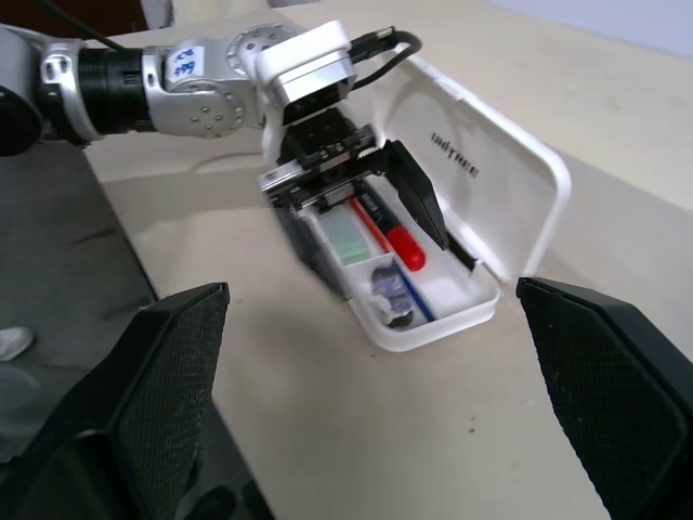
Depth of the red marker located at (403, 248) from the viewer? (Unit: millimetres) 270 millimetres
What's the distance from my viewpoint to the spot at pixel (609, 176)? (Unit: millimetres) 350 millimetres
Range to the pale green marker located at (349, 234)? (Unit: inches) 11.3 inches
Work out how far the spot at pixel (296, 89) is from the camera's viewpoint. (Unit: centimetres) 20.0 centimetres
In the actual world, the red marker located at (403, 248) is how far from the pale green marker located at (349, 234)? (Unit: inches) 1.5 inches
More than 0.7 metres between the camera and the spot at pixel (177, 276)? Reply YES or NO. NO
